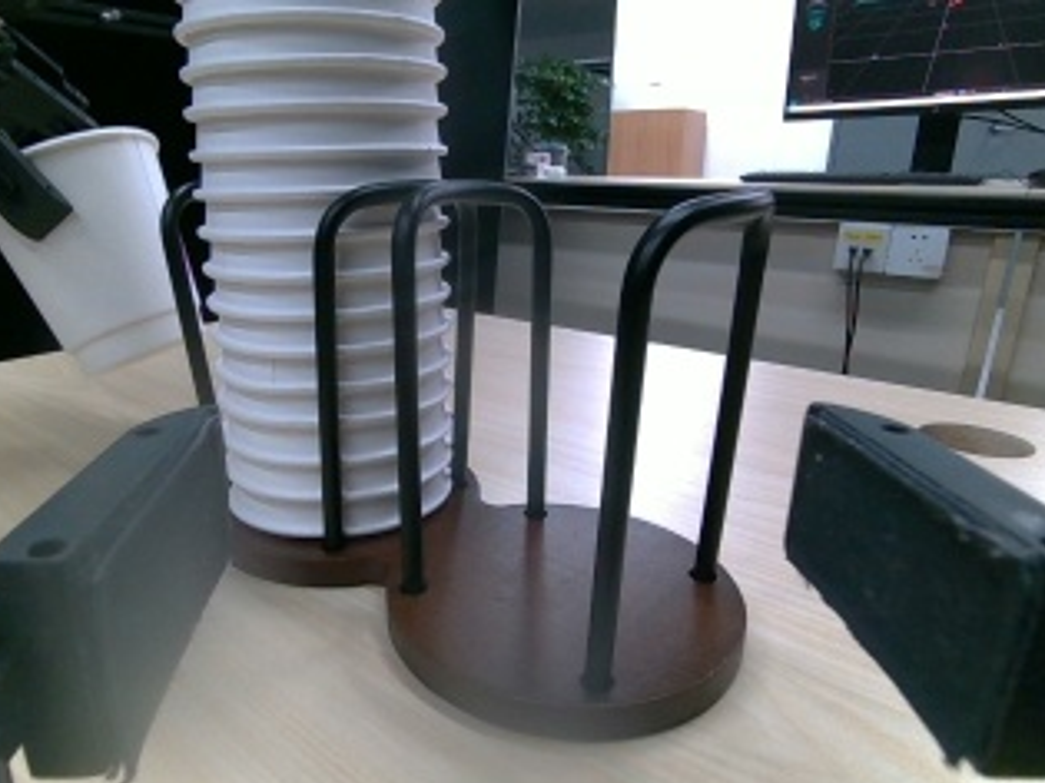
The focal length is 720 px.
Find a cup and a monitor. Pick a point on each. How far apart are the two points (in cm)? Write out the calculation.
Cup: pixel (94, 273), depth ≈ 31.4 cm
Monitor: pixel (933, 58), depth ≈ 147.7 cm
Gap across the image ≈ 132.8 cm
Depth gap = 147.7 − 31.4 = 116.3 cm
Straight-line distance = √(gap across the image² + depth gap²) = √(132.8² + 116.3²) = 176.5 cm
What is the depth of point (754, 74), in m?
3.901
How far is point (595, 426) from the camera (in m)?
0.391
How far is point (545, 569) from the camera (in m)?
0.231
